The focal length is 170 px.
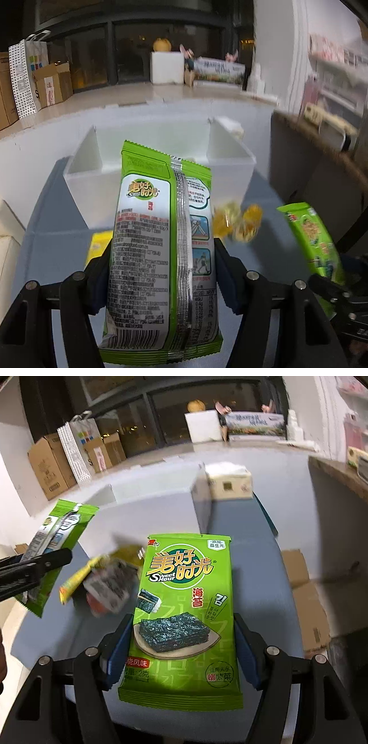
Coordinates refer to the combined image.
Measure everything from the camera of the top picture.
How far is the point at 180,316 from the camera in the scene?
0.071 m

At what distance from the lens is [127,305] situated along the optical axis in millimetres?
65

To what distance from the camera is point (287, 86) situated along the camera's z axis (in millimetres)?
580

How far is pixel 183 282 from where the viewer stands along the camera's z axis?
8.2cm

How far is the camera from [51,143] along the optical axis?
1.427ft

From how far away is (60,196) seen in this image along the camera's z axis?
0.324 metres

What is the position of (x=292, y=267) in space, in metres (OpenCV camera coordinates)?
(0.196, 0.140, 0.235)

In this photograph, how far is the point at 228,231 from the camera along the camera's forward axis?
10.54 inches

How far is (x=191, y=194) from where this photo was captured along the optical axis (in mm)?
119

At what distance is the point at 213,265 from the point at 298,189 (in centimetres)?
132.5

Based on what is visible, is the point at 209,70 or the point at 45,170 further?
the point at 209,70

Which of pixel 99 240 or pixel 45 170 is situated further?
pixel 45 170

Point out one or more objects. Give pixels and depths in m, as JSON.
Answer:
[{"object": "grey table", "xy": [56, 226], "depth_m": 0.262}]

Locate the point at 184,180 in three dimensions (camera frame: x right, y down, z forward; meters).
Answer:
(0.000, -0.002, 0.123)

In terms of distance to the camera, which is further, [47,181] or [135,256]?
[47,181]

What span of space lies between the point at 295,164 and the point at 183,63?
0.842 metres

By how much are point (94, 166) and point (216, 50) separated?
107.5 cm

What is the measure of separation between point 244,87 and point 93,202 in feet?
3.162
